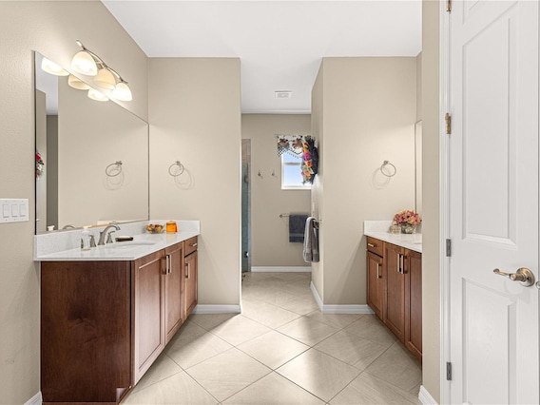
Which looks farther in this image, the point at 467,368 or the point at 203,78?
the point at 203,78

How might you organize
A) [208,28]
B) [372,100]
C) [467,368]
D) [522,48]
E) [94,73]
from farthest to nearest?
[372,100] > [208,28] > [94,73] > [467,368] > [522,48]

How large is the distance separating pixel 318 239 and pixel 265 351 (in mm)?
1592

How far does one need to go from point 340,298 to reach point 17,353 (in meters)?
2.70

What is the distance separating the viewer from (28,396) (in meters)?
1.71

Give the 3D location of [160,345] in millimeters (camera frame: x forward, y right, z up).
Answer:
(2205, -774, -1008)

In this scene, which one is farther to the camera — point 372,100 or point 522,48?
point 372,100

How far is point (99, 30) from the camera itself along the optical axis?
2.49 meters

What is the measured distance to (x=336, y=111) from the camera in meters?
3.34

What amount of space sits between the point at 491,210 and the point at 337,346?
5.76 feet

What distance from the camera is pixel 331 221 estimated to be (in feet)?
11.0

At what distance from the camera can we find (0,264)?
1.54 metres

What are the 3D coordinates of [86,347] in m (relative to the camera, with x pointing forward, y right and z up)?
(1.78, -1.04, -0.82)

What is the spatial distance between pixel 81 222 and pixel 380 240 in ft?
8.08

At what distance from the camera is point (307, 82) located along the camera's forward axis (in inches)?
160

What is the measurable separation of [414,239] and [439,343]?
4.05ft

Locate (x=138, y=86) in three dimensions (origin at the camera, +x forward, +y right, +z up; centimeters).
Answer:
(316, -133, 118)

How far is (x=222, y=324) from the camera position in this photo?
3014 mm

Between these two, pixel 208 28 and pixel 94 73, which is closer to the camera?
pixel 94 73

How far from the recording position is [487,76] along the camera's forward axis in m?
1.25

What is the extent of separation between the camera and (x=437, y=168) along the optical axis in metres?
1.61

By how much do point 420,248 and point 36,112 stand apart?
8.32ft

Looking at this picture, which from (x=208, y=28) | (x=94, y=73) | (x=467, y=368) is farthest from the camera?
(x=208, y=28)
